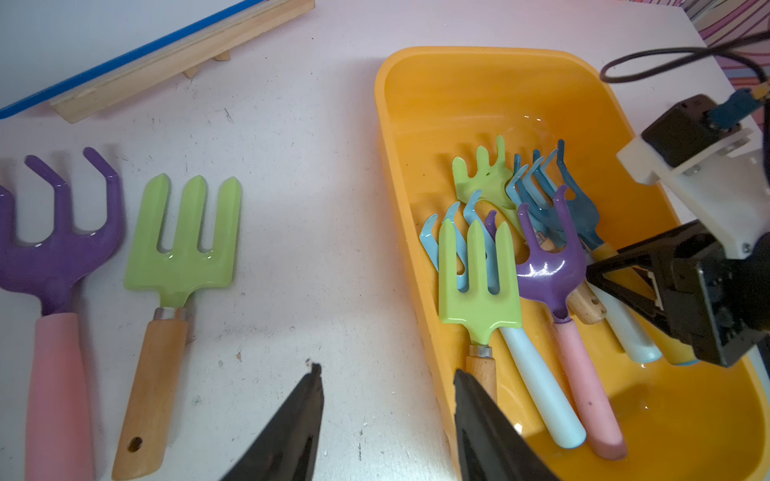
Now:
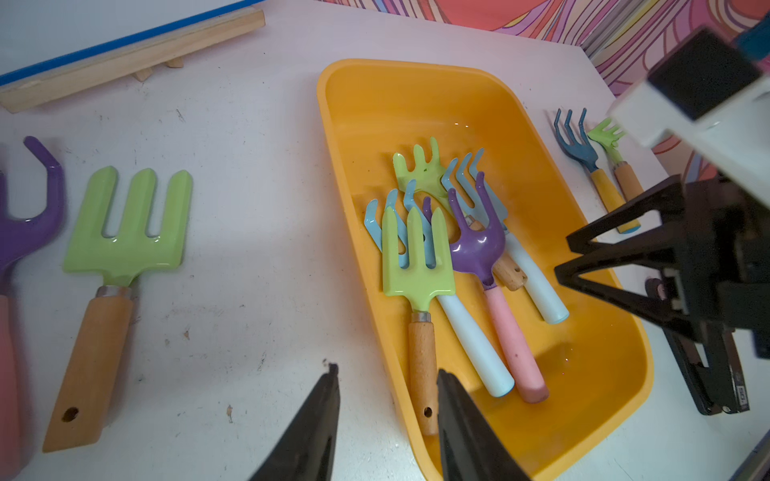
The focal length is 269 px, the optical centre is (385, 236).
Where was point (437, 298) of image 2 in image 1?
[500, 331]
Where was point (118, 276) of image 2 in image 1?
[174, 293]
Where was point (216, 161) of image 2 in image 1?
[264, 167]
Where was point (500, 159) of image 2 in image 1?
[579, 160]
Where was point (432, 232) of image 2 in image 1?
[496, 251]
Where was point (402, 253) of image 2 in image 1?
[461, 273]
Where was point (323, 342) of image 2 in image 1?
[374, 370]
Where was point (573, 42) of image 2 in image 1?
[670, 2]
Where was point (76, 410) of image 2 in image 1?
[140, 440]
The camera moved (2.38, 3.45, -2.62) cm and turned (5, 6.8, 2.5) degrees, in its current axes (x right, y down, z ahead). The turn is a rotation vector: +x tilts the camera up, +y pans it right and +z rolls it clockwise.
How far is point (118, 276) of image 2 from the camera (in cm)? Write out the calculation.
Same point in image 1: (174, 293)
Lens distortion: small
Corrected for the turn = (174, 293) rotated by (-5, -6.8, -2.5) degrees = (114, 337)
Parallax in y = 337 - 276 = 61 px
Pixels from centre = 337 - 236 = 101 px
Depth = (focal length * move down - pixels from centre * move ahead) / parallax = (269 * 3.45 - 101 * (-2.62)) / 61 = (928.05 - (-264.62)) / 61 = 1192.67 / 61 = 19.6 cm
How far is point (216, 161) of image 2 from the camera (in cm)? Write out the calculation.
Same point in image 1: (264, 167)
Lens distortion: small
Corrected for the turn = (264, 167) rotated by (-5, -6.8, -2.5) degrees = (223, 194)
Parallax in y = 194 - 161 = 33 px
Pixels from centre = 194 - 236 = -42 px
Depth = (focal length * move down - pixels from centre * move ahead) / parallax = (269 * 3.45 - (-42) * (-2.62)) / 33 = (928.05 - 110.04) / 33 = 818.01 / 33 = 24.8 cm
